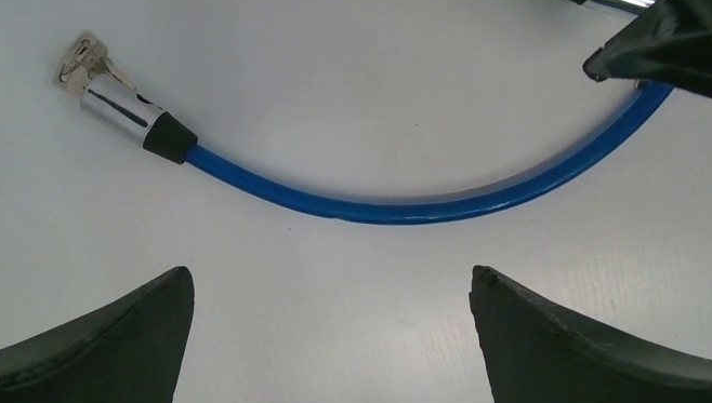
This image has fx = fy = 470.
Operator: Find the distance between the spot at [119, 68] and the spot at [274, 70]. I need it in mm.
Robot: 90 mm.
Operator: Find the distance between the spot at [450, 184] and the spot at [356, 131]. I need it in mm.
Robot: 65 mm.
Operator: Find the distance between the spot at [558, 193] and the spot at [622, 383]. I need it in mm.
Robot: 234 mm.
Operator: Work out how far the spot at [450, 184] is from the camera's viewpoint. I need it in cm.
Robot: 28.3 cm.
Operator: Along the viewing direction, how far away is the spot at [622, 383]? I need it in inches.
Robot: 2.8 in.
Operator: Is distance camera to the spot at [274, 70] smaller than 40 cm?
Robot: Yes.
